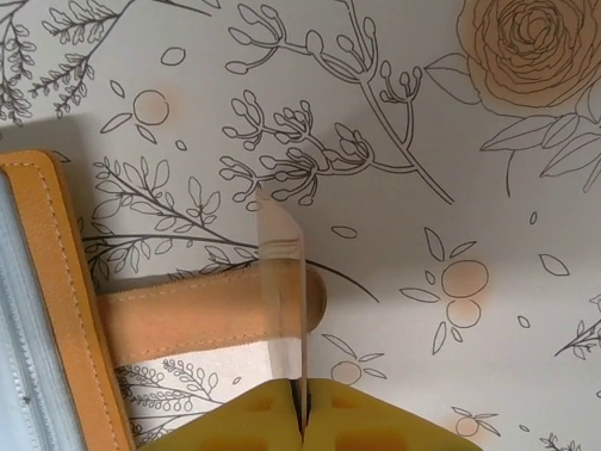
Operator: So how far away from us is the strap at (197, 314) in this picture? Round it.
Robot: 5in
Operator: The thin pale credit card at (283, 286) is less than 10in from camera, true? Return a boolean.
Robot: true
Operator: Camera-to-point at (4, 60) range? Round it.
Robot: 4in
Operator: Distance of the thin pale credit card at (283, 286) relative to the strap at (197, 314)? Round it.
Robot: 1in
